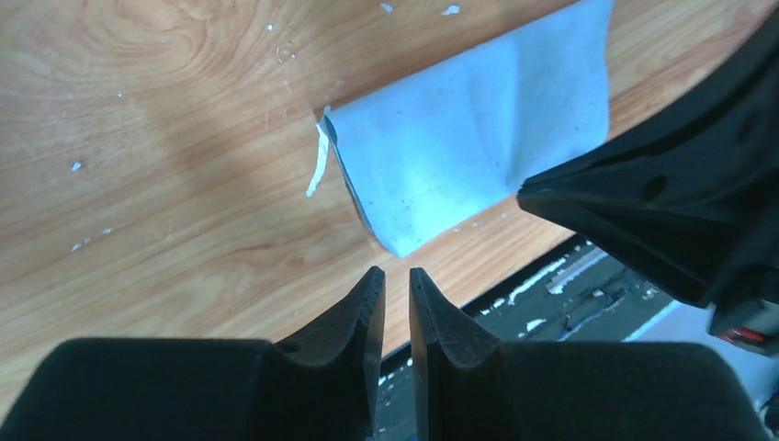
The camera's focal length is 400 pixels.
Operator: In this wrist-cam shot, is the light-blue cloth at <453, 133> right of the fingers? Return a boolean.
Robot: True
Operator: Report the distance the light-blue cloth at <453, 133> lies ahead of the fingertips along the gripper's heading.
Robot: 5.5 centimetres.
